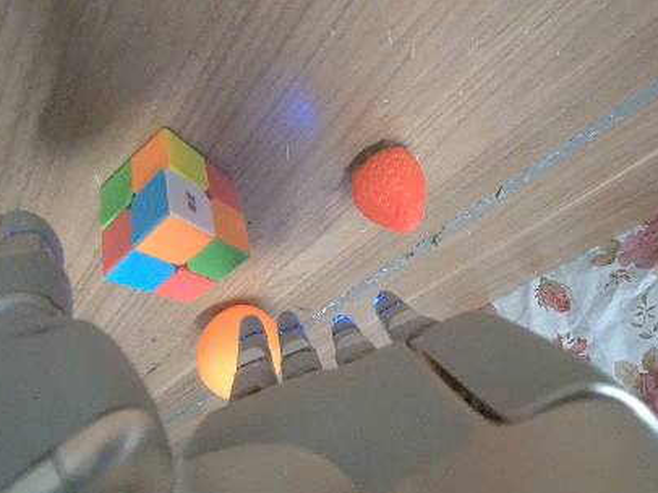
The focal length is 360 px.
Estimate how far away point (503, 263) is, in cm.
40.8
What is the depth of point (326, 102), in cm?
17.7
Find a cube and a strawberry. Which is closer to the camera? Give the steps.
Cube: at (164, 154), depth ≈ 15.7 cm
Strawberry: at (388, 179), depth ≈ 19.6 cm
Comparison: 15.7 < 19.6
Closer: cube
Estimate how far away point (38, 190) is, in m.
0.175
